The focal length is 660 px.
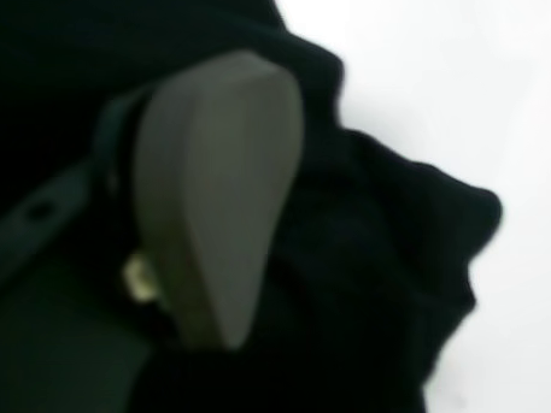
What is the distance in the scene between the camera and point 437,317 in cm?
20.3

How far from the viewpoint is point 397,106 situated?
193 mm

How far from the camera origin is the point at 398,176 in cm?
18.9

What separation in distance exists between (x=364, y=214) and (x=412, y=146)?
3.0 cm

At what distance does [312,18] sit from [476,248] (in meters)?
0.088

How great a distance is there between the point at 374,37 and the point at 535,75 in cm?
5.8

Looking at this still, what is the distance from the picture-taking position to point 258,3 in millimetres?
173

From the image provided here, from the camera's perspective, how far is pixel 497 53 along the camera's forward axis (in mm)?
196

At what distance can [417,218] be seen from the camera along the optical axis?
19.0cm

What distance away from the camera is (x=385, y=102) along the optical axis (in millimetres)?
192

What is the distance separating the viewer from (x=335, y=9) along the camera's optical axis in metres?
0.181

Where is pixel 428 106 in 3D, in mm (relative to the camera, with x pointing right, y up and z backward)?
(47, 30, -195)

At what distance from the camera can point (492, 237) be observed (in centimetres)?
20.9

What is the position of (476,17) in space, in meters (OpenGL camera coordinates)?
(0.061, 0.058, -0.192)

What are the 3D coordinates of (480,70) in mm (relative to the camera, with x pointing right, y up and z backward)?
(64, 43, -196)
